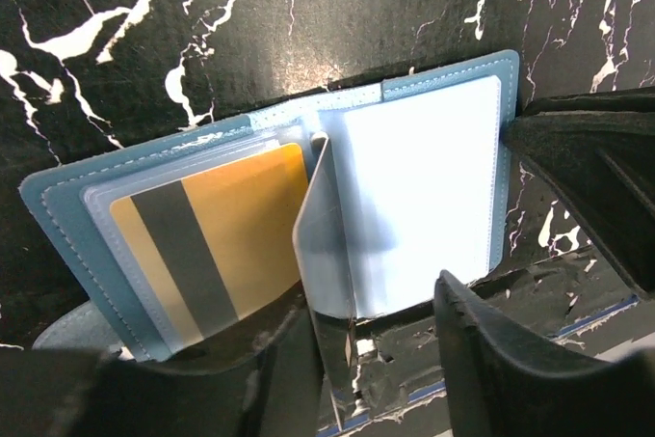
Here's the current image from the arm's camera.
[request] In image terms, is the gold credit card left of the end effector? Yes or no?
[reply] Yes.
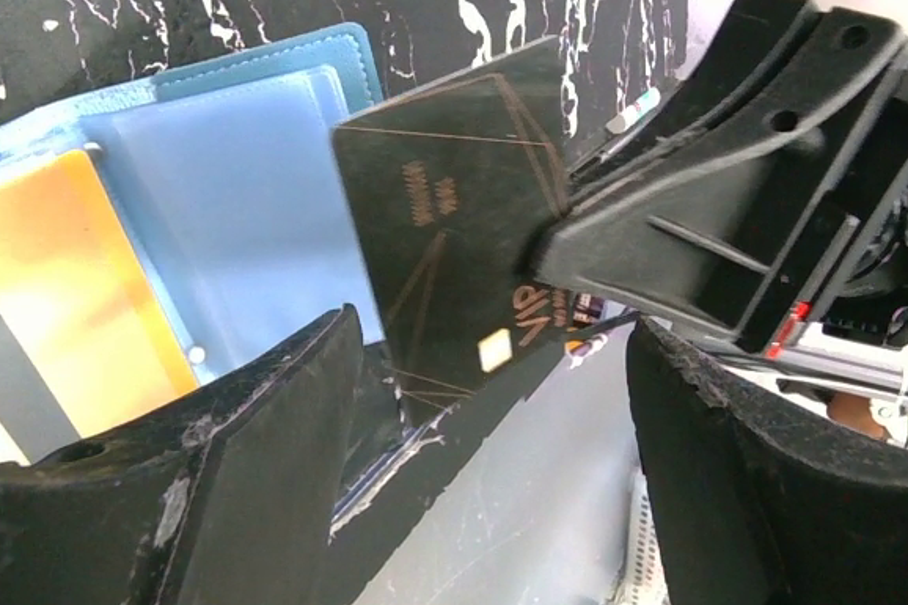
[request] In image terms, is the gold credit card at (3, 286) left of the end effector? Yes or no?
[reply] Yes.
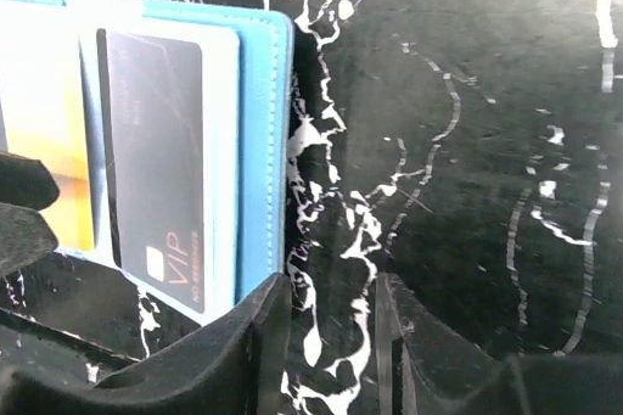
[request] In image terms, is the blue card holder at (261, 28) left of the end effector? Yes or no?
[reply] Yes.
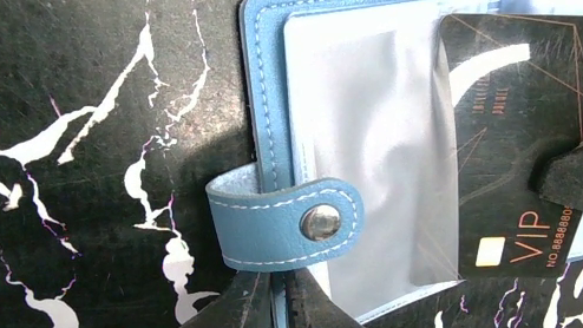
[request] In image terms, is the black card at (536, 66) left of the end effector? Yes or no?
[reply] No.
